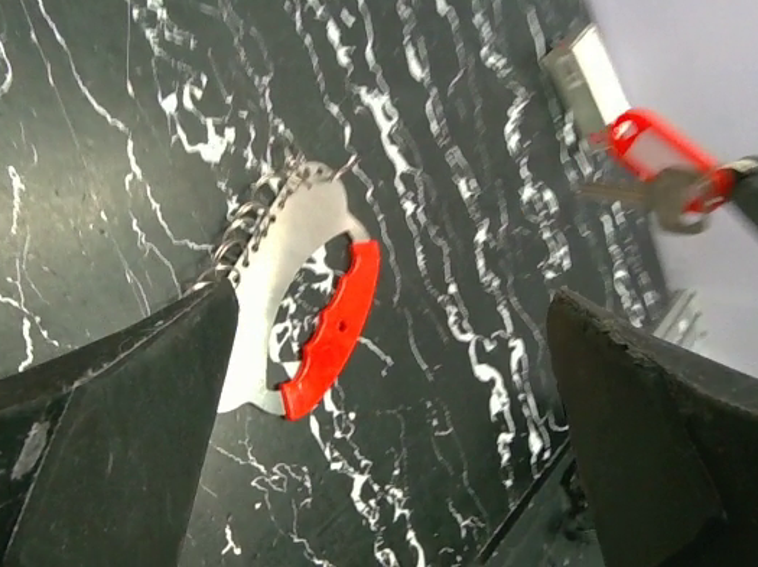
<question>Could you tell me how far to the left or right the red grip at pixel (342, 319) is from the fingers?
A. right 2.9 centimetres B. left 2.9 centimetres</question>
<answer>B</answer>
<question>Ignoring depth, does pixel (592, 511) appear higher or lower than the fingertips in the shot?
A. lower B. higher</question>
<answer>A</answer>
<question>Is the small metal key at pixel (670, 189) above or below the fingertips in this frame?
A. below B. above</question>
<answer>B</answer>
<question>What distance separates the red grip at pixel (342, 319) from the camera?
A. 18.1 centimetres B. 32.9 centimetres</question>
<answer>B</answer>
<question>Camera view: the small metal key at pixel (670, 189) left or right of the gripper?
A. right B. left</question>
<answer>A</answer>
